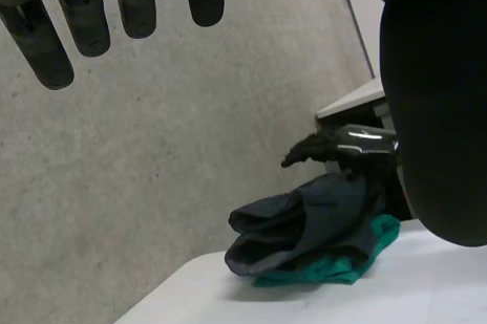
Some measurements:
Would you mind estimating how wide the dark cloth seen at (318, 220) is? Use a full sentence.
Answer: The real width of the dark cloth seen at (318, 220) is roughly 0.106 m.
Along its longest axis, how long is the dark cloth seen at (318, 220)? Use a full sentence.
Answer: End to end, the dark cloth seen at (318, 220) spans about 0.208 m.
How far is the dark cloth seen at (318, 220) away from the green cloth seen at (330, 270)? Use a full sentence.
Answer: As the crow flies, the dark cloth seen at (318, 220) to the green cloth seen at (330, 270) is 0.078 m.
How far away from the viewer does the dark cloth seen at (318, 220) sit? Use a full sentence.
Answer: The camera sees the dark cloth seen at (318, 220) at a depth of 0.536 m.
How far is the green cloth seen at (330, 270) from where the picture was taken? Use a full sentence.
Answer: The distance from the camera to the green cloth seen at (330, 270) is 0.562 m.
